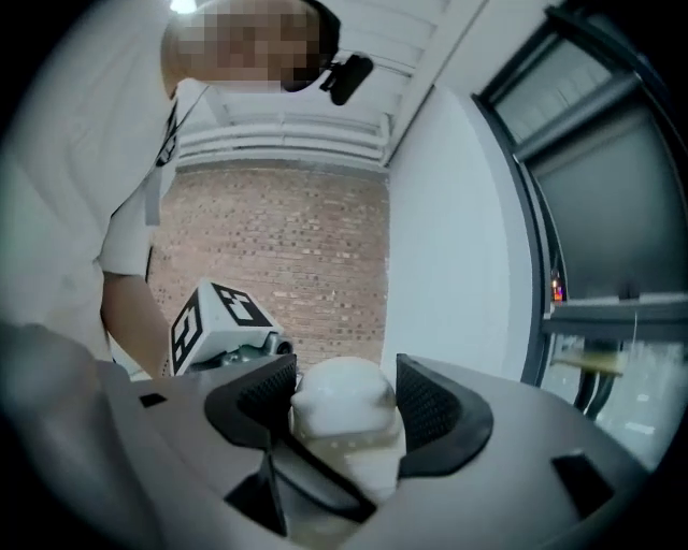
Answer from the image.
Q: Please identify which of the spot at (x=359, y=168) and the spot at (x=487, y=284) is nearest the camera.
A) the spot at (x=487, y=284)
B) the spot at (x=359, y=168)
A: A)
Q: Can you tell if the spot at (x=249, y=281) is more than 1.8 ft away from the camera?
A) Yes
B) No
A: A)
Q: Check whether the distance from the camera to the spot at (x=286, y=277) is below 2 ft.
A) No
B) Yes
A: A)
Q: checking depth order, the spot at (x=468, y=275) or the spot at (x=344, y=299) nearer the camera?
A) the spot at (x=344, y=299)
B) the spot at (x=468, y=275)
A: B)
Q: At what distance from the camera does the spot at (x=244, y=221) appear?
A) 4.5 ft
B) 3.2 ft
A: A)
